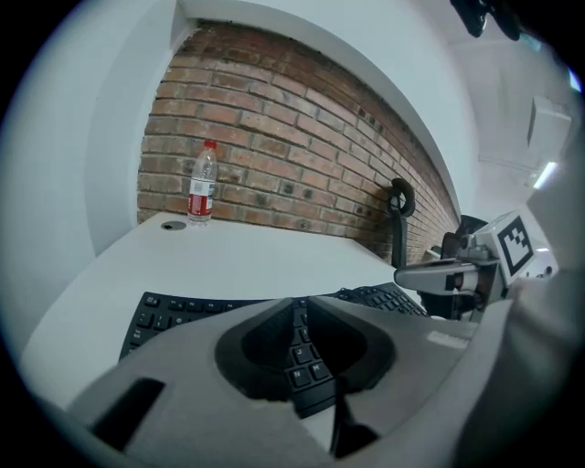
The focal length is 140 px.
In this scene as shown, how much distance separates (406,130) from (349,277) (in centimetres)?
88.0

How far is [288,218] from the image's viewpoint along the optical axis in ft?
1.663

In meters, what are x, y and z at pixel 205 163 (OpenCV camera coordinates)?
(-0.224, -0.170, 0.284)

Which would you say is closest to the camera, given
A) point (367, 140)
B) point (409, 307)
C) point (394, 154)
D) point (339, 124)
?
point (409, 307)

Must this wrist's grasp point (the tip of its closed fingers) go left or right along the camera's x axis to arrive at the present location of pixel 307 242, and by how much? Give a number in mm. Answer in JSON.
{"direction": "right", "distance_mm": 30}

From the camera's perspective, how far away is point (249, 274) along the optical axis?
23.1 centimetres

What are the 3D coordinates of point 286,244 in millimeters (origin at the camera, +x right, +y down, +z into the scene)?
(-28, 36, 394)

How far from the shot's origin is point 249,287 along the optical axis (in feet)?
0.662

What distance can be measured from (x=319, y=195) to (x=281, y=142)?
233 mm

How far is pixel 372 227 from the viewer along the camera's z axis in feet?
2.299

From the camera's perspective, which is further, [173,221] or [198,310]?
[173,221]

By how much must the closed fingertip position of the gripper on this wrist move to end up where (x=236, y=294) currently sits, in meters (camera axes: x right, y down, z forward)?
(-0.094, 0.037, 0.070)

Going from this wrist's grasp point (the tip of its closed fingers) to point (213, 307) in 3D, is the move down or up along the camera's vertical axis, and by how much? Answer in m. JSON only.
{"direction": "down", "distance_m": 0.029}

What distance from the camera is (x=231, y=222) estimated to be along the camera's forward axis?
431mm

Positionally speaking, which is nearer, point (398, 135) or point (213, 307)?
point (213, 307)

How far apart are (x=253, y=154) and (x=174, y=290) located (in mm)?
402

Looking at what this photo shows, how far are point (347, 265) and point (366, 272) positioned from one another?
0.183ft

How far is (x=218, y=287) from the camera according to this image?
18.1 centimetres

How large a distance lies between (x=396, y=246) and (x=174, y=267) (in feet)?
2.018

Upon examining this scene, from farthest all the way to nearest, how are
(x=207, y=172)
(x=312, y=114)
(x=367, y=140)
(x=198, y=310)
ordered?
1. (x=367, y=140)
2. (x=312, y=114)
3. (x=207, y=172)
4. (x=198, y=310)

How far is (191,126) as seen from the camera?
0.934 feet

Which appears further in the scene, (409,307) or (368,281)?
(368,281)

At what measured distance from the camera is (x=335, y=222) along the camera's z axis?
59.6 centimetres

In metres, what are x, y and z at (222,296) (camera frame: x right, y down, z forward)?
(-0.102, 0.090, 0.168)

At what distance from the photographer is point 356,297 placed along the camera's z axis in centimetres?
20.4

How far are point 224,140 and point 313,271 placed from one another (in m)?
0.439

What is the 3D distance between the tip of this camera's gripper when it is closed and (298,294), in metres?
0.119
